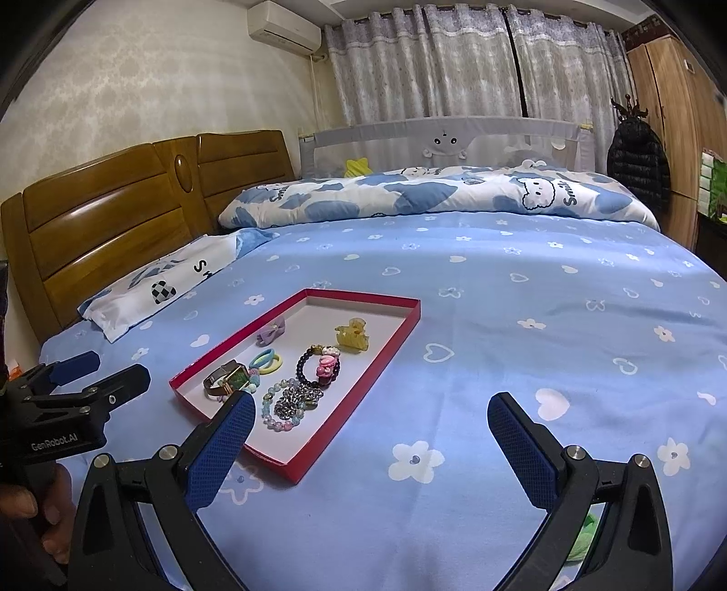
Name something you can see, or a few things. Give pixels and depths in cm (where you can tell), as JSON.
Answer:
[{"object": "silver chain", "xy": [296, 400]}, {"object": "purple clip", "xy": [271, 330], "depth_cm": 37.7}, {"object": "red shallow tray", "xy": [364, 387], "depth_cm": 26.4}, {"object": "green hair tie", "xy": [584, 537]}, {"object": "watch", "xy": [227, 378], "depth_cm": 28.2}]

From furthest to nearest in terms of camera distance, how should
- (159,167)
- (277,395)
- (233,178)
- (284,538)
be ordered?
1. (233,178)
2. (159,167)
3. (277,395)
4. (284,538)

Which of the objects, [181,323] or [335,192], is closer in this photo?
[181,323]

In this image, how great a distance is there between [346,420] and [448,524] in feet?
0.423

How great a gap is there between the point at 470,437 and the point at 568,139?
1759mm

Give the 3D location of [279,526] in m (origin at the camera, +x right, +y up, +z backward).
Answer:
(-0.063, -0.152, -0.148)

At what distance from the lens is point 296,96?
1699 millimetres

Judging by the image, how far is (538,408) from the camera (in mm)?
215

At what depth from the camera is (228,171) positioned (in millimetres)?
1185

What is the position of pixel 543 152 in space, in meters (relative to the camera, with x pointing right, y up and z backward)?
(1.011, 0.923, -1.194)

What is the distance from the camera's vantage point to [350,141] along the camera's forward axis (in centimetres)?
154.0

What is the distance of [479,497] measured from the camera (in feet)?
0.508

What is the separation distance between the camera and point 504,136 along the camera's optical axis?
4.057 ft

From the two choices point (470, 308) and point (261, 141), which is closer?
point (470, 308)

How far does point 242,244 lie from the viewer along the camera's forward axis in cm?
85.3

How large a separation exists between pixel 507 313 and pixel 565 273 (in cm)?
21.5

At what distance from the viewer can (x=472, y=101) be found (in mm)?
1625

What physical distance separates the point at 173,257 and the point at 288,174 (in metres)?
1.091
